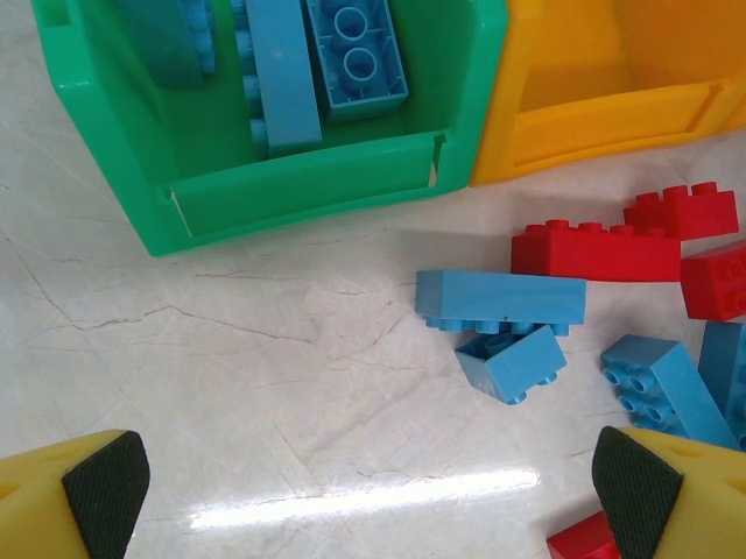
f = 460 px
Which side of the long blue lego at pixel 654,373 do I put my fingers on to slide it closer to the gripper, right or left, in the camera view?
Right.
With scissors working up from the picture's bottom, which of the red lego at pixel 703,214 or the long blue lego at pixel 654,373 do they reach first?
The long blue lego.
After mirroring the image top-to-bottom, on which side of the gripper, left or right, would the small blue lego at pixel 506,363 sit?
Right.
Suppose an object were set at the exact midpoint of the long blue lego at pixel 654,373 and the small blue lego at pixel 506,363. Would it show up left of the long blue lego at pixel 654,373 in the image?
Yes.
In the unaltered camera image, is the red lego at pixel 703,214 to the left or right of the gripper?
Right.
